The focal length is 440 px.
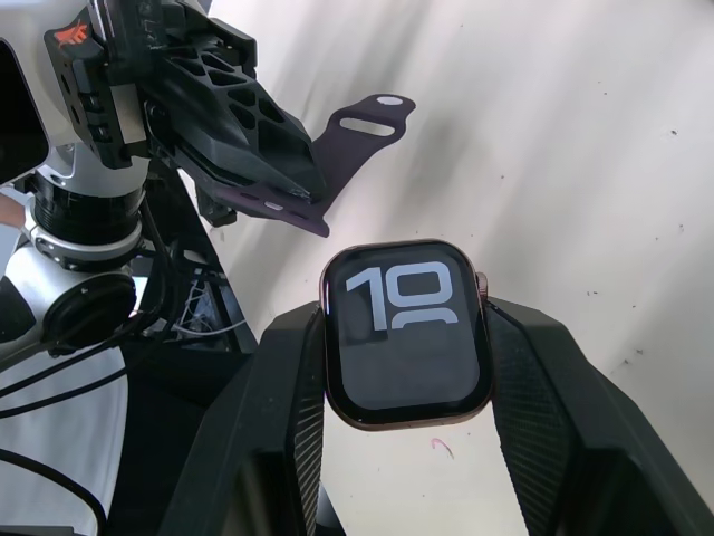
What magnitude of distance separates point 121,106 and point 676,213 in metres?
0.171

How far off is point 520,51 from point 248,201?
0.128 meters

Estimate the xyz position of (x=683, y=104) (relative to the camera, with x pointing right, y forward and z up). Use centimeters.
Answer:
(9.2, 12.3, 4.7)

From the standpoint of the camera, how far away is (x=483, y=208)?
17.3 centimetres

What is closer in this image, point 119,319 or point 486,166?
point 486,166

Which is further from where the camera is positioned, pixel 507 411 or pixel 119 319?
pixel 119 319

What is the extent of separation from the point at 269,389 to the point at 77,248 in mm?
265

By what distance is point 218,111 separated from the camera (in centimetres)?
11.6

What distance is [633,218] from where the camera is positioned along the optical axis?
0.421 feet

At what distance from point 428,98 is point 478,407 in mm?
166

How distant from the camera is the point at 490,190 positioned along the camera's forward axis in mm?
172

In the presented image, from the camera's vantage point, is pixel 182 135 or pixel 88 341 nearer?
pixel 182 135

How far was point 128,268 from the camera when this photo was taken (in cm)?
31.6

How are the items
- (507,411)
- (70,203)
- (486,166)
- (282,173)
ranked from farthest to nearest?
(70,203) > (486,166) > (282,173) > (507,411)

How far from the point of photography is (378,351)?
9.2 cm

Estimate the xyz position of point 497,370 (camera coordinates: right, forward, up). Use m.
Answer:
(0.028, 0.091, -0.021)

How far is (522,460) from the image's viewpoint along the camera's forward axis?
0.248 ft

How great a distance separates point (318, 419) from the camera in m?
0.080

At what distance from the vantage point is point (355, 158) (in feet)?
0.548

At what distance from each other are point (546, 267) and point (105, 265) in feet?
0.901

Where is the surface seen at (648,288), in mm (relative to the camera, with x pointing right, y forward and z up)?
(81, 122, -6)

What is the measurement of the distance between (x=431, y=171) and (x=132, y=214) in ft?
0.646

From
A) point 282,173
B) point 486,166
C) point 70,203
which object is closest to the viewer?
point 282,173
